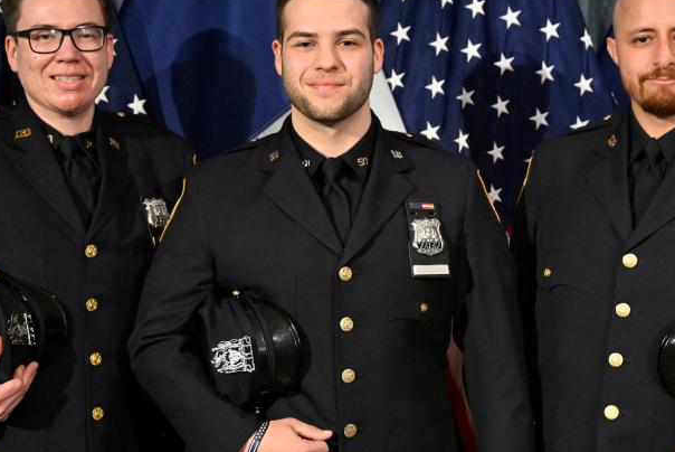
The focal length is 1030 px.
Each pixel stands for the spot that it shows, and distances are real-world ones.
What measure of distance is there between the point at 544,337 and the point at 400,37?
1225mm

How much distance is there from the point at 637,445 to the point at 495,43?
1.43 metres

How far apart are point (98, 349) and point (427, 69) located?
4.55 feet

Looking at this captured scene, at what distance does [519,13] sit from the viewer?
3.15 meters

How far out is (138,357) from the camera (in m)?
2.11

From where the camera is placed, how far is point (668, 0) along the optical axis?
2.30m

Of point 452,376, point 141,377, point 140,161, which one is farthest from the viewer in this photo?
point 452,376

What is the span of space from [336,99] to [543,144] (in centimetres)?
65

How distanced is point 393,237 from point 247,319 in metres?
0.35

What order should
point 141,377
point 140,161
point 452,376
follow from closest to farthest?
point 141,377 → point 140,161 → point 452,376

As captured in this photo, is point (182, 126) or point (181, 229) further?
point (182, 126)

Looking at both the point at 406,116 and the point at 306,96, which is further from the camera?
the point at 406,116

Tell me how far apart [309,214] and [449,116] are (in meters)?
1.13

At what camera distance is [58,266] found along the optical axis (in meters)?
2.30

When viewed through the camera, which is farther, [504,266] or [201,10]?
[201,10]

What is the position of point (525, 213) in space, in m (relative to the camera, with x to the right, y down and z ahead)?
(0.46, -0.03, 2.49)

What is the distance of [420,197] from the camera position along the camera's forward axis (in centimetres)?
217

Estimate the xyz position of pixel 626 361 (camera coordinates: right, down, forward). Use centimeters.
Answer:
(61, 29, 216)

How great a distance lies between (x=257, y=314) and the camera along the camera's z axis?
2.03 metres

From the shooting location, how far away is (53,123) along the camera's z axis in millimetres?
2448

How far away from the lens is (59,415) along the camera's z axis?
229cm

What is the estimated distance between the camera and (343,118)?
7.04ft

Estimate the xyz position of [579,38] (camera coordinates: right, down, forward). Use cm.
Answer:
(74, -57, 313)
